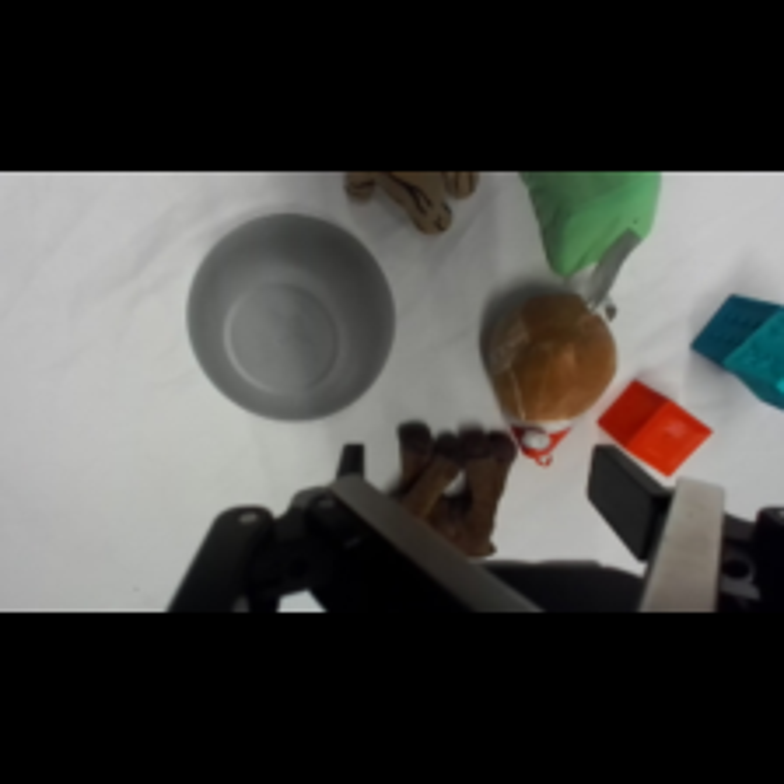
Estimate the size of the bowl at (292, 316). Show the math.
True span ≈ 15.5 cm
Edges: (292, 215), (292, 418)
Apparent span = 418 - 215 = 203 px
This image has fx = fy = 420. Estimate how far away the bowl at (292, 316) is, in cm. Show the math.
Depth = focal length × true span / apparent span = 420 × 15.5 / 203 = 32.1 cm
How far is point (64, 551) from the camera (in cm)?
43.6
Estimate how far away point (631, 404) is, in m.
0.388
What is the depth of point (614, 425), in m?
0.391
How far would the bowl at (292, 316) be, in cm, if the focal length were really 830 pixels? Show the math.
Depth = focal length × true span / apparent span = 830 × 15.5 / 203 = 63.4 cm
